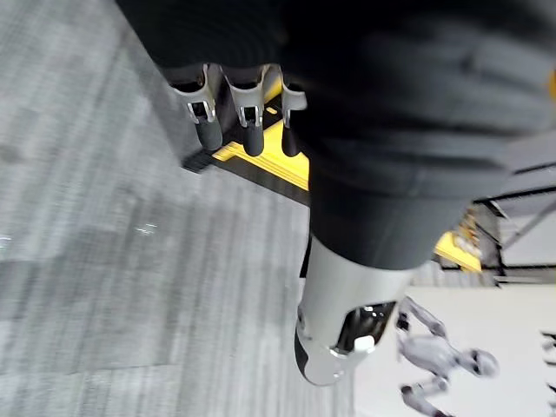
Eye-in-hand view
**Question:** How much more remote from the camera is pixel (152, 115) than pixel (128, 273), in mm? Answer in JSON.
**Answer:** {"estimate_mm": 79}

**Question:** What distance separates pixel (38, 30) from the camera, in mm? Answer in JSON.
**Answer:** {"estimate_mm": 479}

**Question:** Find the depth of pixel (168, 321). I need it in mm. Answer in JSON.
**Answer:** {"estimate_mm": 559}

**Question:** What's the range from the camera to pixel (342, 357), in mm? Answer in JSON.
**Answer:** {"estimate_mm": 169}

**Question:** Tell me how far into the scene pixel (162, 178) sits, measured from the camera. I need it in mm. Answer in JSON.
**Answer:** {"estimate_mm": 597}

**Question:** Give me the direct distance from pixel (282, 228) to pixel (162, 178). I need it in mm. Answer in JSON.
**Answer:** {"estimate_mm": 375}

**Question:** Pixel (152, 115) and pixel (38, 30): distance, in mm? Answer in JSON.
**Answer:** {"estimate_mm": 231}

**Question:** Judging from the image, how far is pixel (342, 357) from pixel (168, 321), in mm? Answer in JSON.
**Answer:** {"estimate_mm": 504}

